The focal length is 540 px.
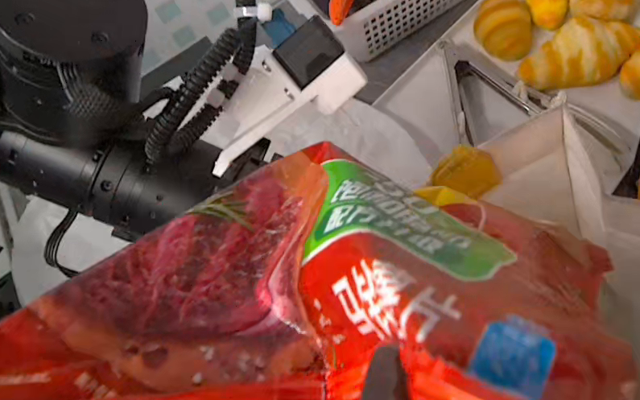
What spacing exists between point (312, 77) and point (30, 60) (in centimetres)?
12.3

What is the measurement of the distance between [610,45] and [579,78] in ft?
0.156

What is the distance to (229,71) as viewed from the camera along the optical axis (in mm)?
292

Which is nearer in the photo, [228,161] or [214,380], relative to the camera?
[214,380]

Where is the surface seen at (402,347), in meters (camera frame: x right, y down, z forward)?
(0.014, 0.022, 0.094)

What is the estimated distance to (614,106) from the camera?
53.1cm

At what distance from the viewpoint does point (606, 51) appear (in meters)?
0.524

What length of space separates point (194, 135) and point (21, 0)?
9.8cm

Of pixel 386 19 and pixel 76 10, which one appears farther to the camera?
pixel 386 19

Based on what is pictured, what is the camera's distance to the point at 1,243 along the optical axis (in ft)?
2.362

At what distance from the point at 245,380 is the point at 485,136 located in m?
0.495

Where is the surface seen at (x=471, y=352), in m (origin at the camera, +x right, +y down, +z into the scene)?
(0.024, 0.022, 0.088)

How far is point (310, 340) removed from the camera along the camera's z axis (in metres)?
0.123

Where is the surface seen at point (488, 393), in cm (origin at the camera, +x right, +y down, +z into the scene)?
(2.4, 2.5, 8.1)

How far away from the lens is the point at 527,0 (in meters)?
0.612

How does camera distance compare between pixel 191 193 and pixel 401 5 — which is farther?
pixel 401 5

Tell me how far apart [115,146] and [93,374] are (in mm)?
189

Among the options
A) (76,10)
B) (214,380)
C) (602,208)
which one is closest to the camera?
(214,380)

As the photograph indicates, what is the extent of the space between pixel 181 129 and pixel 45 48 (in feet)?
0.261

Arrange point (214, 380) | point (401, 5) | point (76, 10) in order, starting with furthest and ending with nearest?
point (401, 5)
point (76, 10)
point (214, 380)

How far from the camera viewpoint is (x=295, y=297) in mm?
127

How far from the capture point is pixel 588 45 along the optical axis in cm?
52.8

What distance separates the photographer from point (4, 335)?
0.438 feet
